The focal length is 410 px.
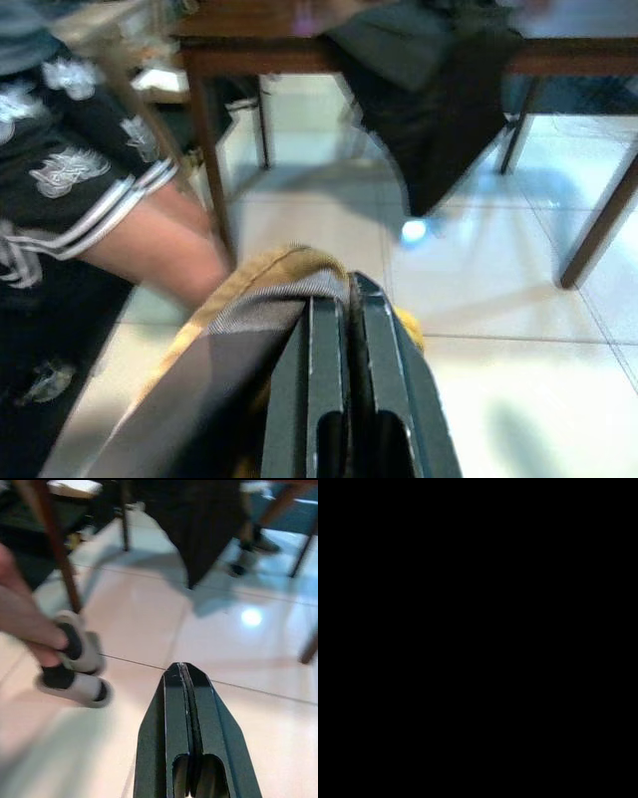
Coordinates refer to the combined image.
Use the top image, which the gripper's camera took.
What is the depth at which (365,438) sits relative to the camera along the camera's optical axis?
0.224 ft

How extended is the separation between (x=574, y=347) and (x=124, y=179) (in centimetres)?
117.2

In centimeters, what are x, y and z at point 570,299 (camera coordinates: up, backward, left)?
(-18.4, -122.4, -75.2)

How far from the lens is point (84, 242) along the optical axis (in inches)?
18.74

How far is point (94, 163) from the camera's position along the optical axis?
18.97 inches

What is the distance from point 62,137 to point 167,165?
0.214m

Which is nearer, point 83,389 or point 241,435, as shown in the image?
point 241,435

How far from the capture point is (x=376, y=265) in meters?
1.345

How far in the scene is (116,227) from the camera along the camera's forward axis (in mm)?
485

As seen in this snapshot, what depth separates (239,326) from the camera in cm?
8.7

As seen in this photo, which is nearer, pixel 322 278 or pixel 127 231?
pixel 322 278

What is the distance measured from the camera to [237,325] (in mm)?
87

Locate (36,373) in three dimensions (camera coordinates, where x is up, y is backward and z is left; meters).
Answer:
(-0.311, -0.930, 0.655)

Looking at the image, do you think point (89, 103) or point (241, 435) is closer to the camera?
point (241, 435)

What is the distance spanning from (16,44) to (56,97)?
6.6 centimetres

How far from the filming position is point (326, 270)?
107 mm

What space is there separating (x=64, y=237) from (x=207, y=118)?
536 millimetres
